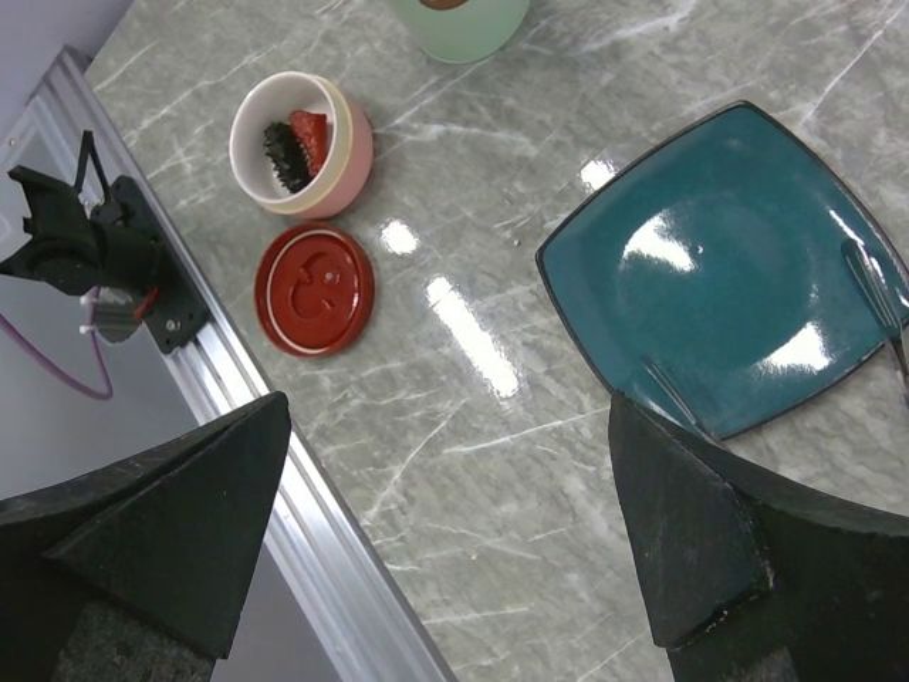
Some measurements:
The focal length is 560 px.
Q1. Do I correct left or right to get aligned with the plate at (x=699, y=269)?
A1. right

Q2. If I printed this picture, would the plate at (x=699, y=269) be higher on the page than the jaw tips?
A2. Yes

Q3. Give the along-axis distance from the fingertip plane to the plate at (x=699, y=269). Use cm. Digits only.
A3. 18.7

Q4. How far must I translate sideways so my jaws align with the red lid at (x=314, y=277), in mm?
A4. 130 left

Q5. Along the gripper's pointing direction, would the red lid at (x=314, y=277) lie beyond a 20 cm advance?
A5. Yes

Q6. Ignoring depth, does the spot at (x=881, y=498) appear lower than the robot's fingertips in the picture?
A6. Yes

